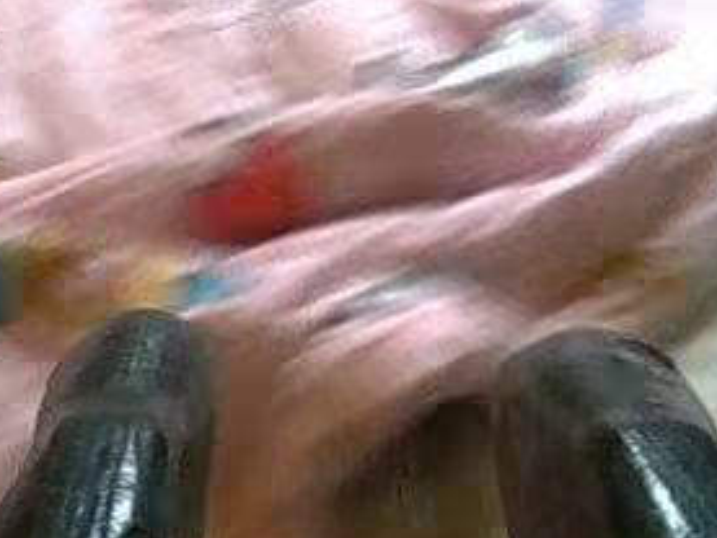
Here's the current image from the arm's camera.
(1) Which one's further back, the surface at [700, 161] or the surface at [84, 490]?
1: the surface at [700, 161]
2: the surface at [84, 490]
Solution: 1
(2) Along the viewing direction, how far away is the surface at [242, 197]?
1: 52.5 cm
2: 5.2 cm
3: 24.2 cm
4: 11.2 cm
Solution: 1
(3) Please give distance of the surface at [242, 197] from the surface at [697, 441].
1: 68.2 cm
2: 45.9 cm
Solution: 2
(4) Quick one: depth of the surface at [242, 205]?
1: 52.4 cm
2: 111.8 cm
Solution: 1
